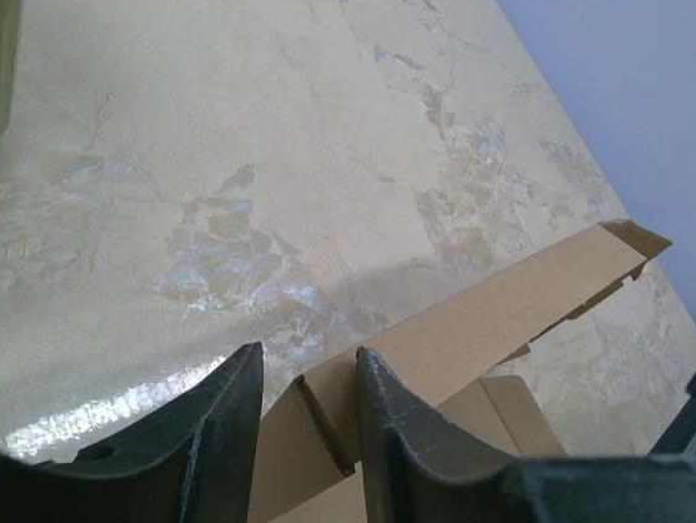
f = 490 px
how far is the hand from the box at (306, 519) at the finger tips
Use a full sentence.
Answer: Measured at the fingertips, my distance to the box at (306, 519) is 14.7 centimeters.
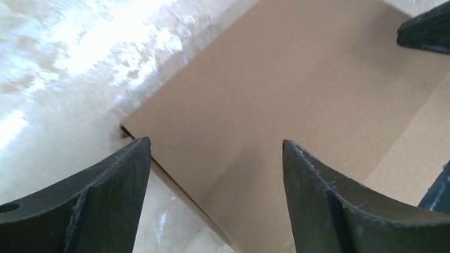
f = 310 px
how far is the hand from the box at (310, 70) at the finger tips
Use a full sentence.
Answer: Measured at the fingertips, my distance to the box at (310, 70) is 9.2 centimeters.
